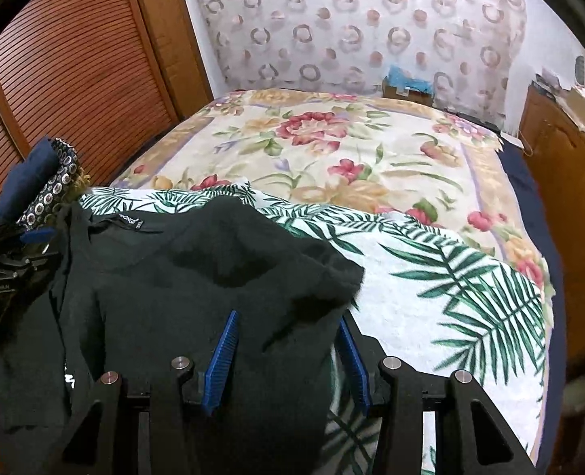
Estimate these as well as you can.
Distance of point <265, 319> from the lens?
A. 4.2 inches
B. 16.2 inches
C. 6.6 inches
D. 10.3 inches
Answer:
A
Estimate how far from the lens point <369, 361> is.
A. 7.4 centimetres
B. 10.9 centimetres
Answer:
A
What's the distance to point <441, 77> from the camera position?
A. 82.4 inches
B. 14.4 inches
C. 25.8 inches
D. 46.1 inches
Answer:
D
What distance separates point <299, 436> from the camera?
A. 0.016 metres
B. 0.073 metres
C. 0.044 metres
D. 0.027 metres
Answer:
B
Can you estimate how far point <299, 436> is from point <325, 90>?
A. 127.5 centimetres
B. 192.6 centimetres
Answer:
B
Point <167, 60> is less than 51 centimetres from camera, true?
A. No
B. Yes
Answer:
A
